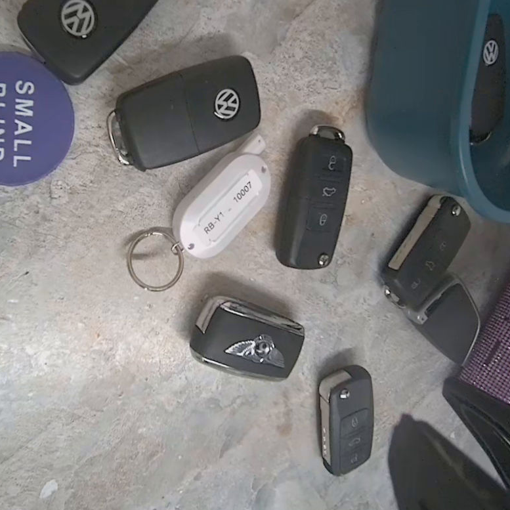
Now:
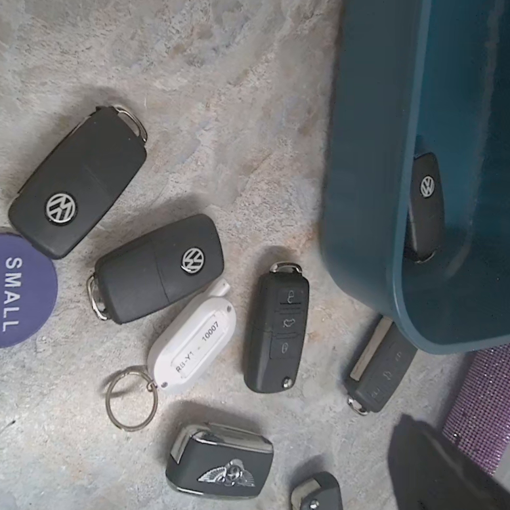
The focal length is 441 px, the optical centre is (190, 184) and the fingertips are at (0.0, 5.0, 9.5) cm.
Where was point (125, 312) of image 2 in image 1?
[150, 157]
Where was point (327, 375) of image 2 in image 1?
[364, 263]
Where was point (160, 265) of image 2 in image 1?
[190, 105]
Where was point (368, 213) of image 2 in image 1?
[430, 58]
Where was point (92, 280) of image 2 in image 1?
[112, 120]
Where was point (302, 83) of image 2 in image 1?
out of view
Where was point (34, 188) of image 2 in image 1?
out of view
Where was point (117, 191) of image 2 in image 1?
[142, 8]
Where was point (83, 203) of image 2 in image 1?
[103, 16]
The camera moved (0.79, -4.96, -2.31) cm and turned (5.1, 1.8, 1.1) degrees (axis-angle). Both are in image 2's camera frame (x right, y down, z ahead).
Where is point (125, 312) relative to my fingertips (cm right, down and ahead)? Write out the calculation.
Same point in image 1: (150, 157)
Lens distortion: small, but non-square pixels can throw off triangulation
Depth: about 20.3 cm
Right of the camera: about -3.0 cm
Down from the camera: about 5.5 cm
From the fingertips = (right, down, depth) - fingertips = (-3.0, 5.5, 20.3) - (0.0, 5.0, 9.5) = (-3.0, 0.5, 10.8) cm
Between the fingers? no
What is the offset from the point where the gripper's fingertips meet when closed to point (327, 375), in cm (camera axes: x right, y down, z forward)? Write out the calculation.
Same point in image 1: (364, 263)
Lens distortion: small, but non-square pixels can throw off triangulation
Depth: about 28.4 cm
Right of the camera: about 8.8 cm
Down from the camera: about 11.5 cm
From the fingertips = (right, down, depth) - fingertips = (8.8, 11.5, 28.4) - (0.0, 5.0, 9.5) = (8.8, 6.5, 18.9) cm
Between the fingers? no
